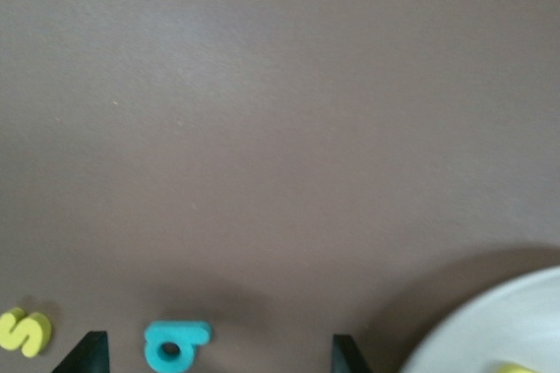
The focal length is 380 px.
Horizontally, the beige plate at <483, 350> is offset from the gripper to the right.
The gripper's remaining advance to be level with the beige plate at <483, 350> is 0.016 meters.
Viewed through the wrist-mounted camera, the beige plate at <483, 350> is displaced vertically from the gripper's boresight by 0.013 meters down.
